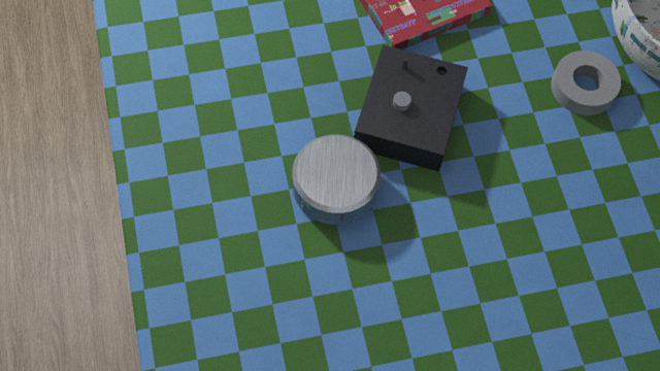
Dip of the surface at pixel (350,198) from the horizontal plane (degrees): 0
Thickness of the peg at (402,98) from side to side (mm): 17
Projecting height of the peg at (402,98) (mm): 9
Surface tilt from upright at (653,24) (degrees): 90
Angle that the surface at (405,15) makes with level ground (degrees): 0
